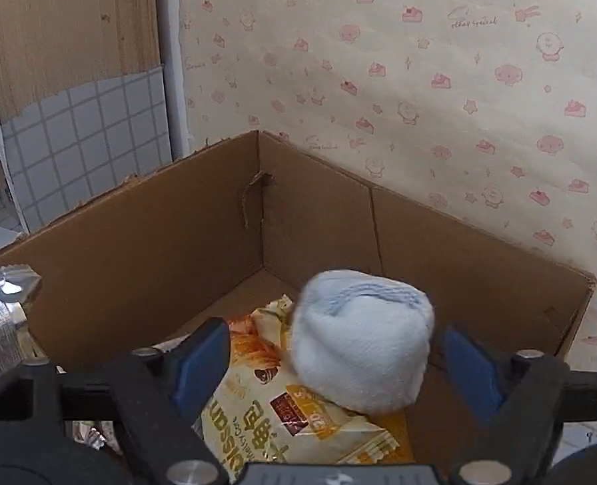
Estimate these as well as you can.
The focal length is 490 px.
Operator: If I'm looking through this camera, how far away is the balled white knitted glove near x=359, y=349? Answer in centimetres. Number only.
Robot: 16.8
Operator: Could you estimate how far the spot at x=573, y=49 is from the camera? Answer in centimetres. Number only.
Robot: 16.9
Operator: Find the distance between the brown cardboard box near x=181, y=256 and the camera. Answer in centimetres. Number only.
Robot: 30.9
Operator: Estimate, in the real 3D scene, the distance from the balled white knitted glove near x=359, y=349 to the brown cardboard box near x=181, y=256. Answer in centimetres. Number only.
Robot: 17.2
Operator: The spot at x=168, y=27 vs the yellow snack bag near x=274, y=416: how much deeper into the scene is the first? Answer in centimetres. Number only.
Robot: 12.2
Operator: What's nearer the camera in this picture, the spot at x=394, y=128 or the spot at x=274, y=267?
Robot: spot at x=394, y=128
